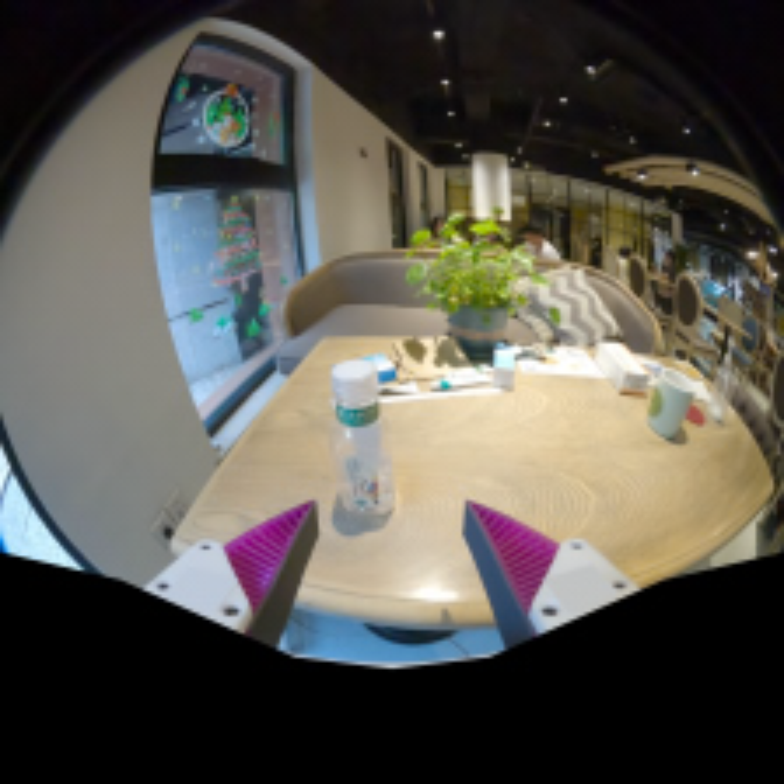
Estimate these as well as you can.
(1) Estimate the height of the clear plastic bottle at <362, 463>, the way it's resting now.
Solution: 15.9 cm
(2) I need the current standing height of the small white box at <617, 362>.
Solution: 5.0 cm
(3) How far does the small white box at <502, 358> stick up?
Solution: 4.2 cm
